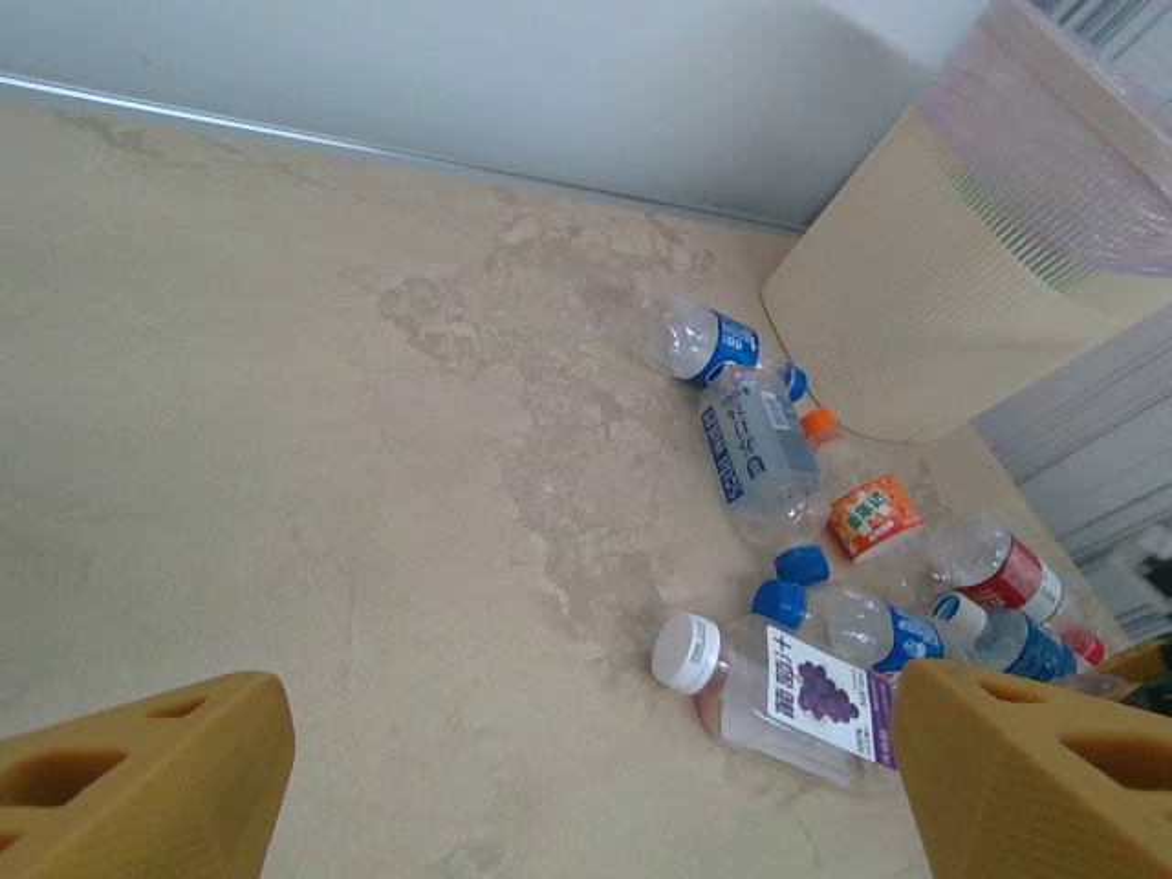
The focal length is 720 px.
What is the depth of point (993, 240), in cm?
50.9
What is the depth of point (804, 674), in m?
0.39
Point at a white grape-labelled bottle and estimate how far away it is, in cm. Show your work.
Pixel: (775, 696)
Opposite edges: (752, 749), (805, 643)
Size in pixels = sqrt((805 - 752)**2 + (749 - 643)**2) = 119 px
Actual size ~ 6.5 cm
Depth = focal length * actual size / size in pixels = 720 * 6.5 / 119 = 39.3 cm
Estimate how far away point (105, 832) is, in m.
0.06
